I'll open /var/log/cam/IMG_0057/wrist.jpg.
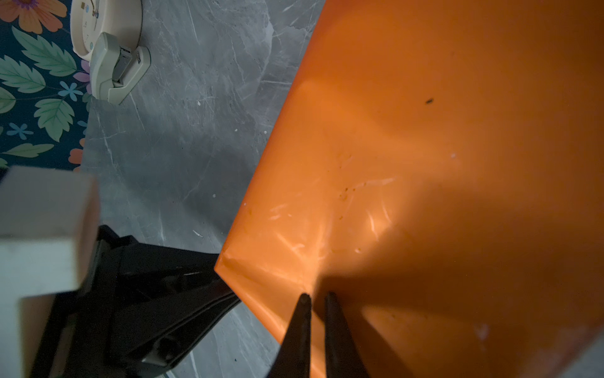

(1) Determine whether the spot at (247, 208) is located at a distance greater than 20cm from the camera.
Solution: no
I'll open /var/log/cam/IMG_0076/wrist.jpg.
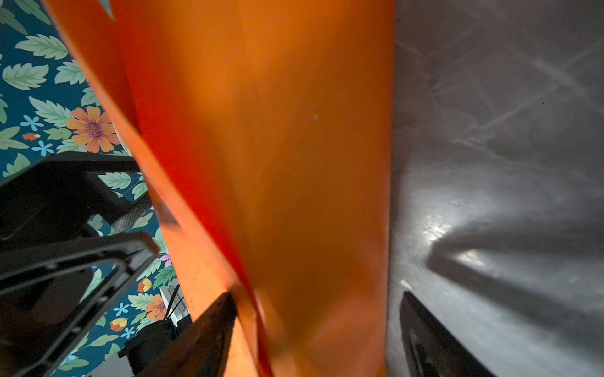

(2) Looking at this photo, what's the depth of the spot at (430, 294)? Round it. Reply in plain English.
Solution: Somewhere near 10cm.
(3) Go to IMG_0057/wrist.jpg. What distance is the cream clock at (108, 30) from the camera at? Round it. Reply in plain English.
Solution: Around 29cm.
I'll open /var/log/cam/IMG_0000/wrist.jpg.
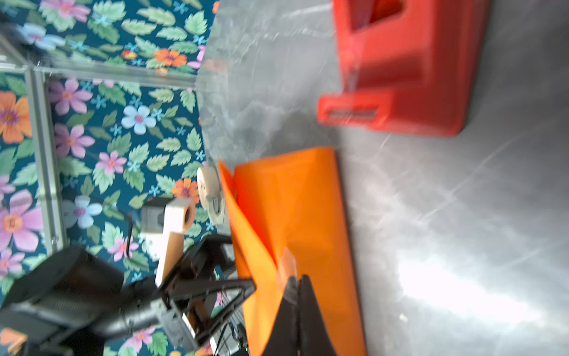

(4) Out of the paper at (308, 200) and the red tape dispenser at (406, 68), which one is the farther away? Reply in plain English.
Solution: The paper is further away.
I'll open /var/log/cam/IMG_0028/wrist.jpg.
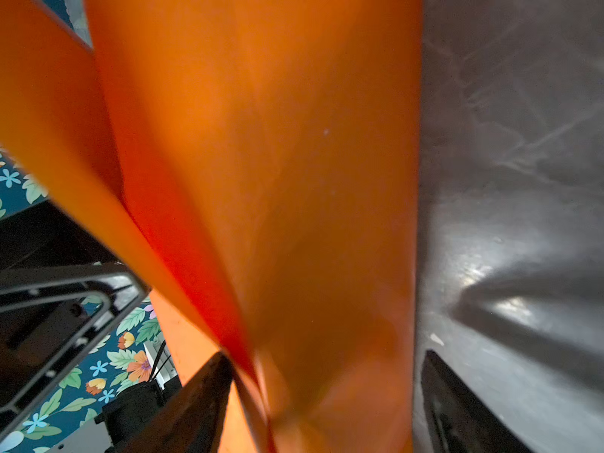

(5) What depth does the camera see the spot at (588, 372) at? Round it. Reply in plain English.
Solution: Estimated at 7cm.
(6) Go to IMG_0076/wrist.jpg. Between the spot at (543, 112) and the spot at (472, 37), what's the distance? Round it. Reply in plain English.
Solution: ~3cm
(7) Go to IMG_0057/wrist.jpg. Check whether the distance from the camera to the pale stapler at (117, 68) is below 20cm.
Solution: no
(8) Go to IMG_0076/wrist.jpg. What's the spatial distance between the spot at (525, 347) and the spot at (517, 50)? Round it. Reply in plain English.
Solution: About 10cm.
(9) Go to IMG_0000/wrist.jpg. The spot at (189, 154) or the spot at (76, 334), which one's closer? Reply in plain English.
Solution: The spot at (76, 334).
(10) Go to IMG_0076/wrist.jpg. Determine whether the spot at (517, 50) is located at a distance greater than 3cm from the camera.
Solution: yes
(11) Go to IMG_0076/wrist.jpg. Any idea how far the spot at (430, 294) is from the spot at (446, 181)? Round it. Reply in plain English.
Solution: Somewhere around 6cm.
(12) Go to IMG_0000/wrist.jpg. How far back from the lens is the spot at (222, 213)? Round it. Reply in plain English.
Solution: Depth: 58cm.
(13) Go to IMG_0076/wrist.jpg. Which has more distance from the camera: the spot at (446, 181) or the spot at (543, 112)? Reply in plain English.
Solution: The farther one is the spot at (446, 181).
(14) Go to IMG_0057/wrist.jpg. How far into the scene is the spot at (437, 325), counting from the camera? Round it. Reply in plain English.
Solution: Estimated at 7cm.
